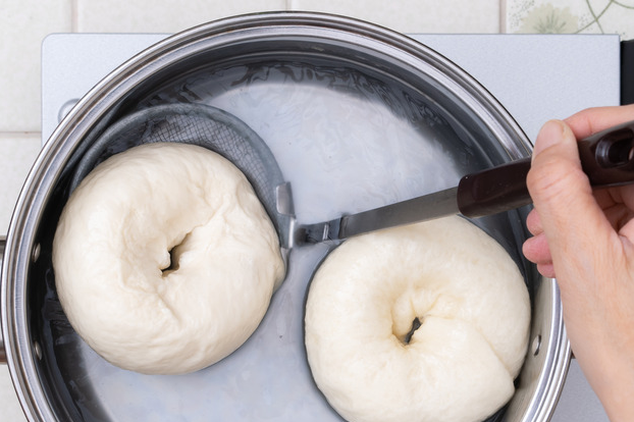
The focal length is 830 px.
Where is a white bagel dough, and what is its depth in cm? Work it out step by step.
Pixel: (155, 279)
Opposite edges: (157, 373), (171, 143)
Apparent span = √((171 − 157)² + (373 − 143)²) = 230 px
Actual span ≈ 11.1 cm
Distance = focal length × actual span / apparent span = 830 × 11.1 / 230 = 40.1 cm
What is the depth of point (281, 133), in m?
0.45
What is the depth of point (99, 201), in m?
0.39
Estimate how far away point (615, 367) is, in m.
0.32
